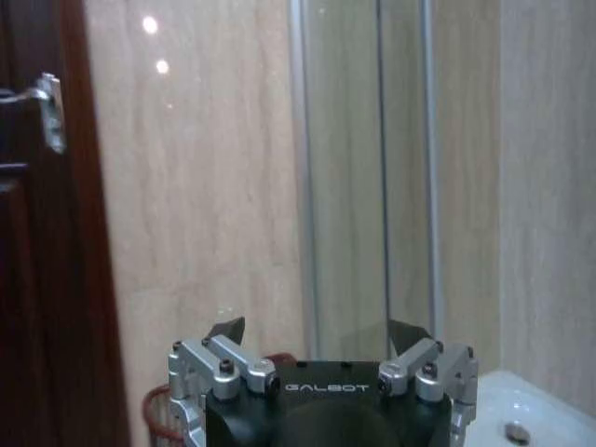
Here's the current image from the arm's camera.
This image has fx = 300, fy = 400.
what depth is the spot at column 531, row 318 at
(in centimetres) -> 111.3
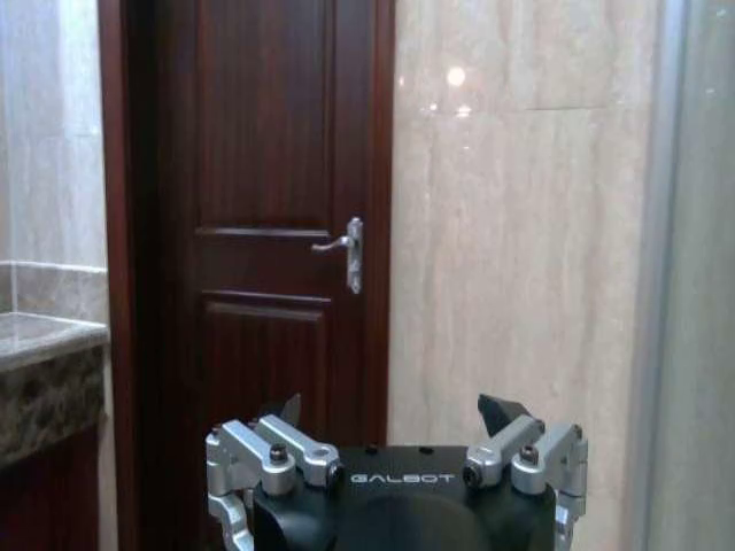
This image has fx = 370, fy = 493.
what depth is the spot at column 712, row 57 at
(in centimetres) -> 67.5
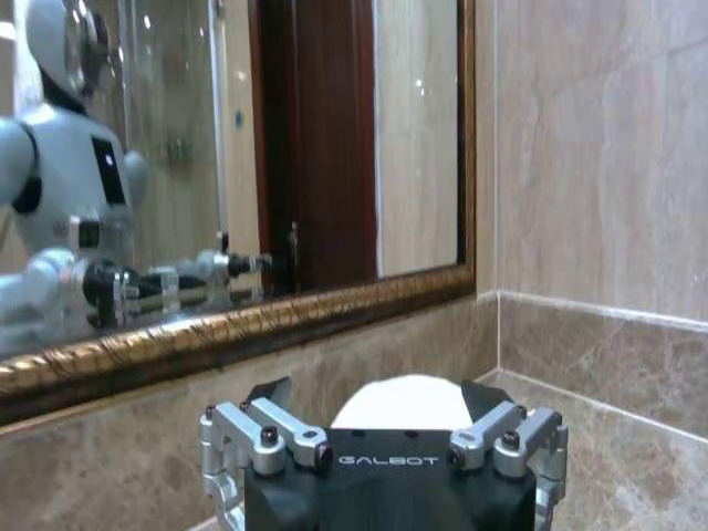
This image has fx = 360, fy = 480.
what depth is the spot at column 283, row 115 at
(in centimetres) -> 156.3
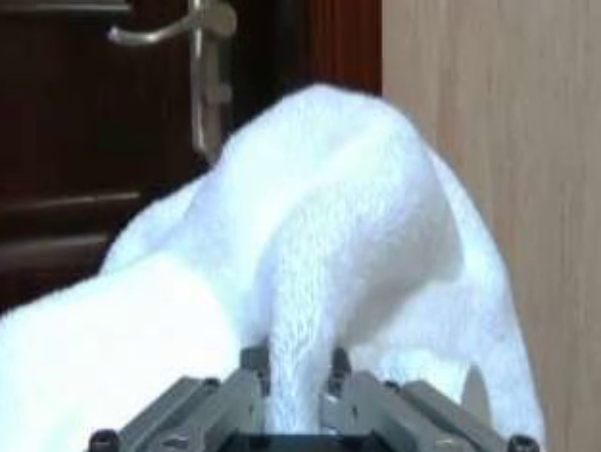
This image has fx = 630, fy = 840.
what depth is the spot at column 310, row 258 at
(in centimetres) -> 18.8
